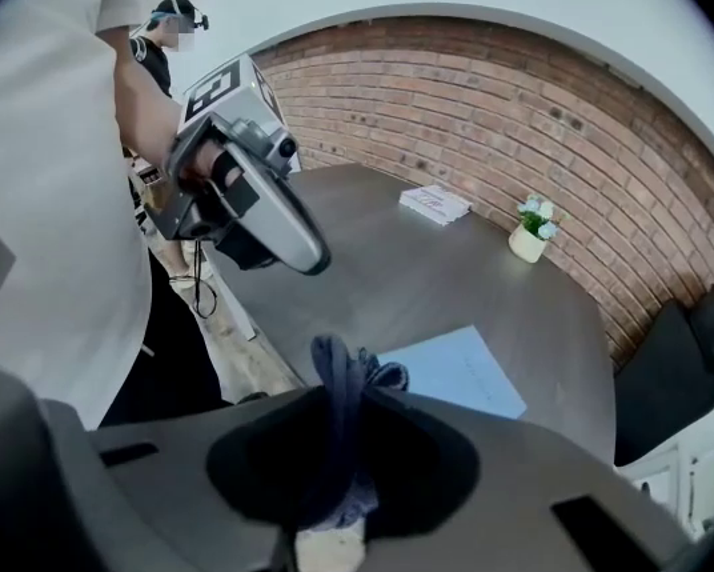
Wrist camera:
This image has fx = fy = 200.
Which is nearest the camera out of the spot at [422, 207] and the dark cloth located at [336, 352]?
The dark cloth located at [336, 352]
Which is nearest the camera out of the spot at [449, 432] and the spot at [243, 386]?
The spot at [449, 432]
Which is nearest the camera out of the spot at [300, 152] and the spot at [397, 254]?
The spot at [397, 254]
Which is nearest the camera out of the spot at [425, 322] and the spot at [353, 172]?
The spot at [425, 322]
